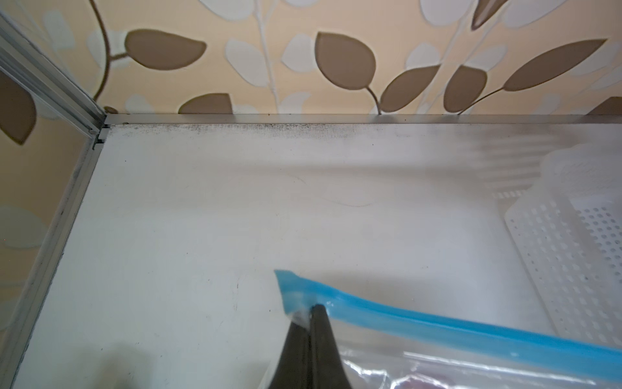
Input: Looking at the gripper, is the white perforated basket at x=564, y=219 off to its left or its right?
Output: Right.
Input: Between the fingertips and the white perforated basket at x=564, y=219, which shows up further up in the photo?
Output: The white perforated basket at x=564, y=219.
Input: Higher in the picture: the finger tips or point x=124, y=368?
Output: The finger tips.
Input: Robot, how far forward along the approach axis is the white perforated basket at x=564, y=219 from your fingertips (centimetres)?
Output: About 12.0 centimetres.
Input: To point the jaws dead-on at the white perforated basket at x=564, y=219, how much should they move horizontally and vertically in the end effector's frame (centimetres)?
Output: Right 26.0 centimetres, down 3.2 centimetres.
